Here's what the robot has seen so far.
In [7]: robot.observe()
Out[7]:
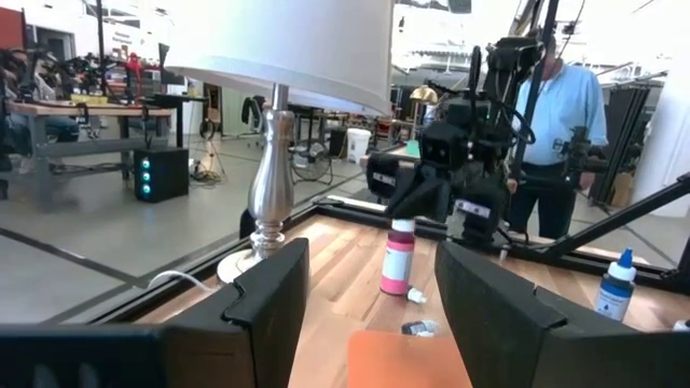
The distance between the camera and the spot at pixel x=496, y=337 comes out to 0.074 meters.
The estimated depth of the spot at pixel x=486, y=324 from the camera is 0.077 meters.
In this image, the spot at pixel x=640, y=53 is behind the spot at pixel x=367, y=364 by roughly 4.007 meters.
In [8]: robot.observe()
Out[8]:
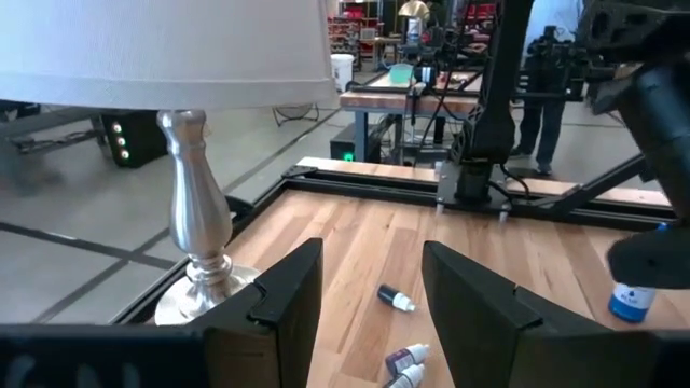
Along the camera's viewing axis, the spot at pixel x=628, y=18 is 0.253 meters out.
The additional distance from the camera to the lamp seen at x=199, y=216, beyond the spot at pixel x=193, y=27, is 0.144 meters.
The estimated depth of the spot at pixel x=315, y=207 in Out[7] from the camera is 0.862 meters.
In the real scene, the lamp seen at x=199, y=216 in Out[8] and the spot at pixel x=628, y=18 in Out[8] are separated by 0.383 meters, point to point.
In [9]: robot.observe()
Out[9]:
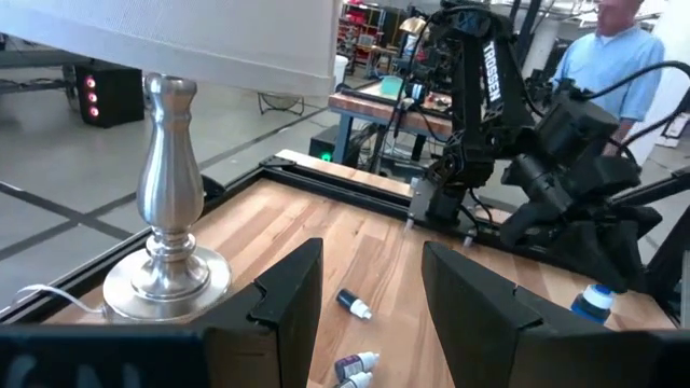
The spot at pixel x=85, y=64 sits 3.376 meters from the camera.
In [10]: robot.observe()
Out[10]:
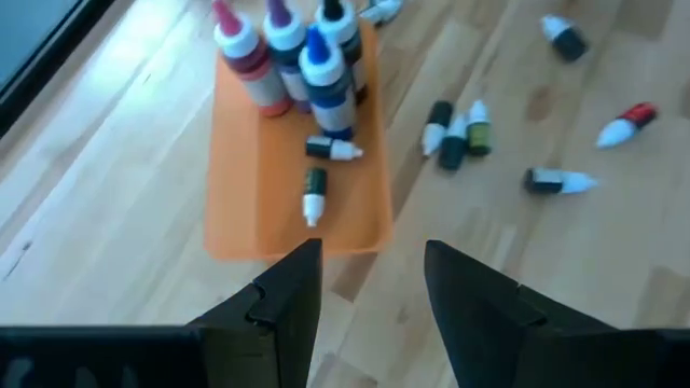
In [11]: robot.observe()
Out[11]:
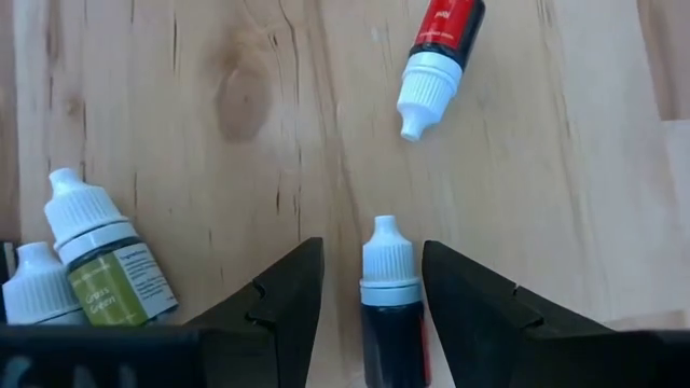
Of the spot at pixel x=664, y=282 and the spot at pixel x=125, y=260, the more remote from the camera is the spot at pixel x=664, y=282.
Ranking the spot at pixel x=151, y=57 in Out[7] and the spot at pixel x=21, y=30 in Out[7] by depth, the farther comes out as the spot at pixel x=151, y=57 in Out[7].
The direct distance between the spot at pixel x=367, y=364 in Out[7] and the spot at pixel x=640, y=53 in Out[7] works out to 5.811 meters.
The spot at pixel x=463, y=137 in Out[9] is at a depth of 0.586 meters.
